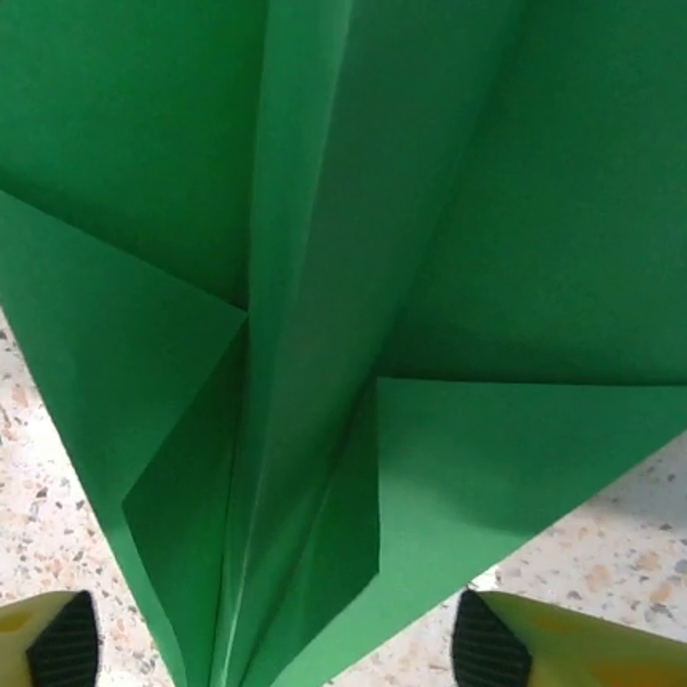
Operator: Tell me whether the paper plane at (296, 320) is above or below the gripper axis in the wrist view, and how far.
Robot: A correction of 4.7 cm up.
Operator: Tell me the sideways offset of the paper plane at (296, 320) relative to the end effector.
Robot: Estimate: 0.2 cm to the right.
